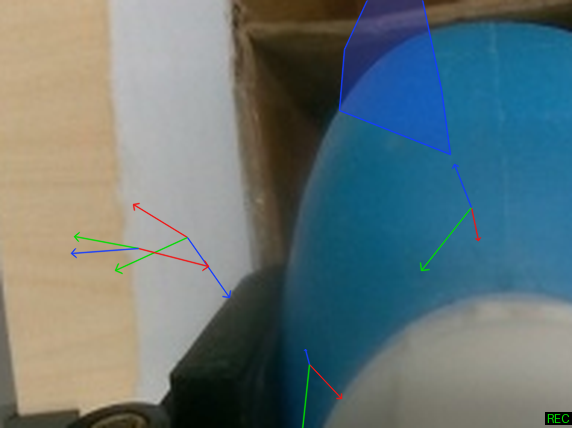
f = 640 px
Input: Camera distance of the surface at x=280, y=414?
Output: 8.1 centimetres
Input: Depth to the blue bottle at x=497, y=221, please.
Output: 6.4 centimetres
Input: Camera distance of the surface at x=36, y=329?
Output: 37.7 centimetres
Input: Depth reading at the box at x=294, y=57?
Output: 15.3 centimetres
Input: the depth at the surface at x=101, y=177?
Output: 36.3 centimetres
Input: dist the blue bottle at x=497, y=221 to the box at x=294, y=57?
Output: 9.8 centimetres
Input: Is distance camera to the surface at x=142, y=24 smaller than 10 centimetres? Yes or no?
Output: no
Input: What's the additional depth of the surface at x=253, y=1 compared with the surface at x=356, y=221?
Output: 7.6 centimetres
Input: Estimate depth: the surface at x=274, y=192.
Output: 14.8 centimetres
